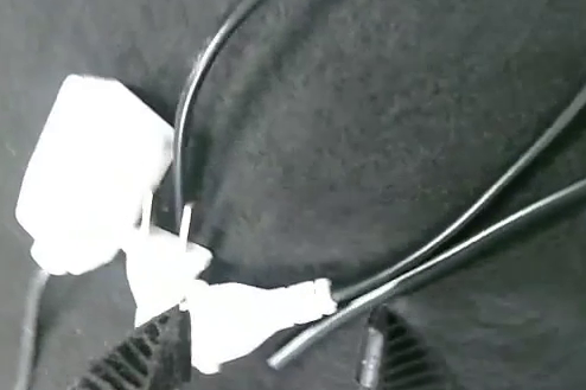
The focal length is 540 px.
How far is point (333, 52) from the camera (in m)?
0.127
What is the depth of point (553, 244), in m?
0.116
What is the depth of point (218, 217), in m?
0.153
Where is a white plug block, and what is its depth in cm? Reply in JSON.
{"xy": [101, 157], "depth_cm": 14.5}
